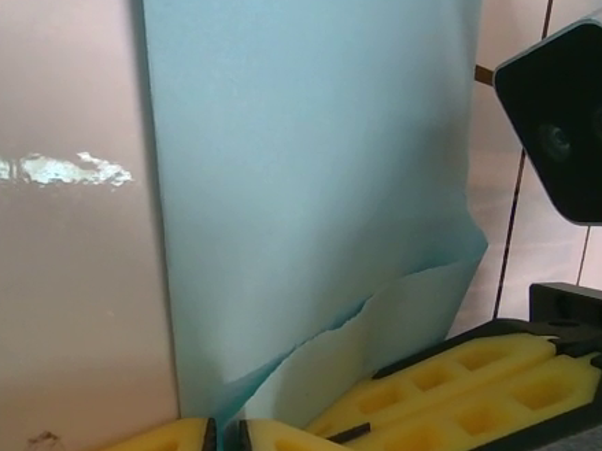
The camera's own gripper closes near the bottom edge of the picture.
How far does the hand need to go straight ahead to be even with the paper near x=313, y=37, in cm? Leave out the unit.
3.4
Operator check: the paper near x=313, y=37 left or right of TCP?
right
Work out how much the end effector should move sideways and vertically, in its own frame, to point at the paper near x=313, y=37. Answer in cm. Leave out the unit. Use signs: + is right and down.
(1.5, -6.3)
